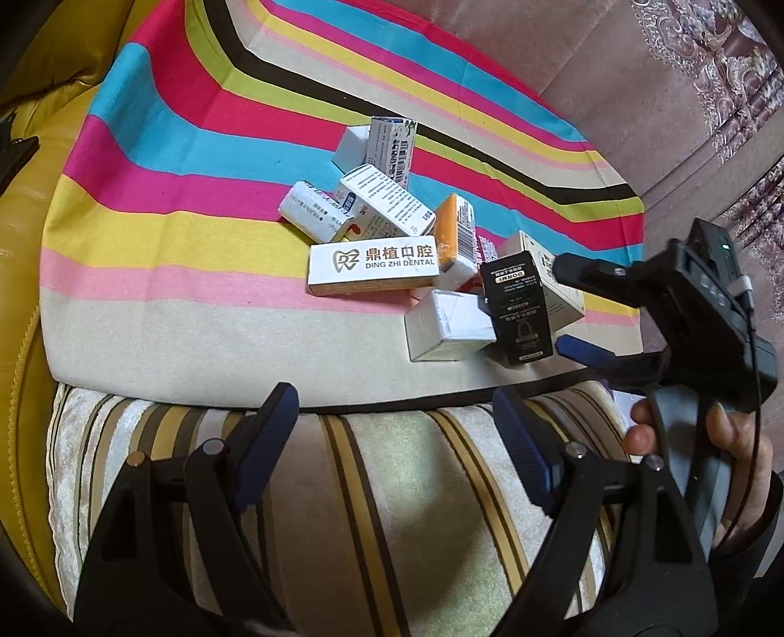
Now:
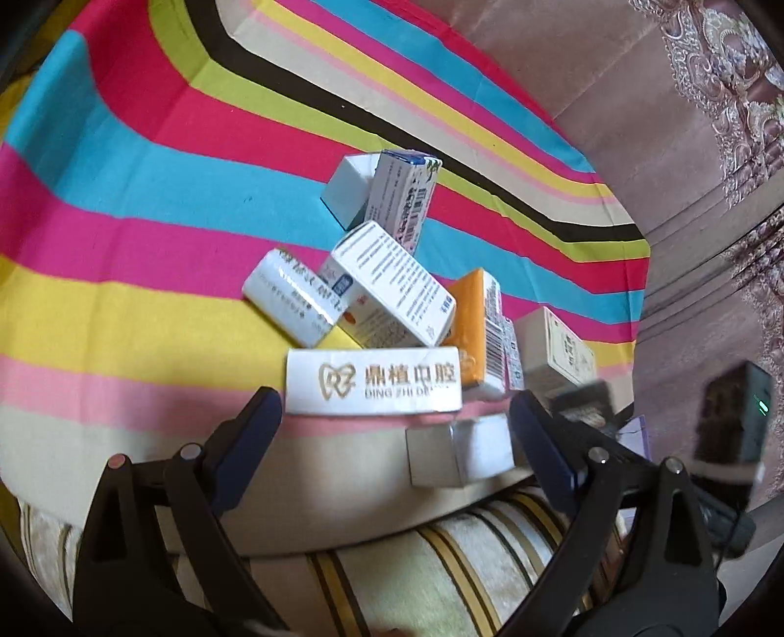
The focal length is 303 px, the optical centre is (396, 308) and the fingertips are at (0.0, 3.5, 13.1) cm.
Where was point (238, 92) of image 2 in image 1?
[260, 92]
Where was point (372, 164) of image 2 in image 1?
[367, 130]
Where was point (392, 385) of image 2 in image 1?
[385, 259]
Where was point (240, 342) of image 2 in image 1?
[276, 246]
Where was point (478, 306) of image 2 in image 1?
[452, 216]
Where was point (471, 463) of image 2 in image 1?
[455, 325]
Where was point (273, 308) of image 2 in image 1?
[300, 218]
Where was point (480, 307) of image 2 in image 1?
[454, 216]
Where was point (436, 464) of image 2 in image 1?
[428, 334]
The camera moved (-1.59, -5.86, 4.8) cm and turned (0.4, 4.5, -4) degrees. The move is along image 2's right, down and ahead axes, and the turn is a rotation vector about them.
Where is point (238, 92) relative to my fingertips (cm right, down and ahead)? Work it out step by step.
Match in image 1: (260, 92)
Lens distortion: too large to triangulate
Depth ≈ 17.1 cm
Right of the camera ≈ -12.6 cm
Down from the camera ≈ -17.2 cm
Offset = (right, down, depth) - fingertips = (-12.6, -17.2, 17.1) - (0.0, 3.5, 13.1) = (-12.6, -20.7, 4.0) cm
Would the fingertips close on that exact spot? no
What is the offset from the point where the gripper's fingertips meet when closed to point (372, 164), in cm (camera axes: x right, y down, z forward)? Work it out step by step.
Match in image 1: (367, 130)
Lens distortion: too large to triangulate
Depth ≈ 17.0 cm
Right of the camera ≈ -1.4 cm
Down from the camera ≈ -8.8 cm
Offset = (right, down, depth) - fingertips = (-1.4, -8.8, 17.0) - (0.0, 3.5, 13.1) = (-1.4, -12.3, 3.9) cm
Would the fingertips close on that exact spot? no
